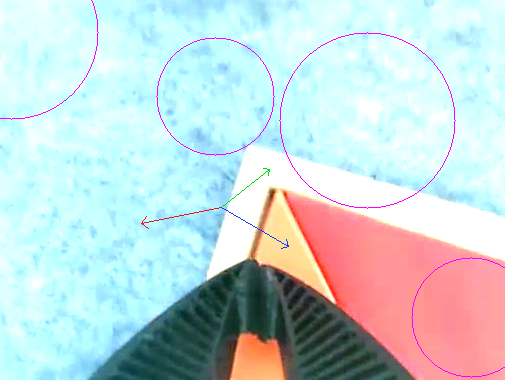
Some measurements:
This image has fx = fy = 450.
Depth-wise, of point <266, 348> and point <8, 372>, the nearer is point <266, 348>.
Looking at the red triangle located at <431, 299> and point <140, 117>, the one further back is point <140, 117>.
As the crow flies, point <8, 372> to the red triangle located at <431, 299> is 14 cm.
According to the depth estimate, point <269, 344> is 12 cm from the camera.
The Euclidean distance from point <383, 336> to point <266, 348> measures 3 cm.
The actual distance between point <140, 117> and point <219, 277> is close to 6 cm.
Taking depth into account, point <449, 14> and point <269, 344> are 10 cm apart.
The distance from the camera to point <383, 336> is 11 cm.
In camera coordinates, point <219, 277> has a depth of 11 cm.
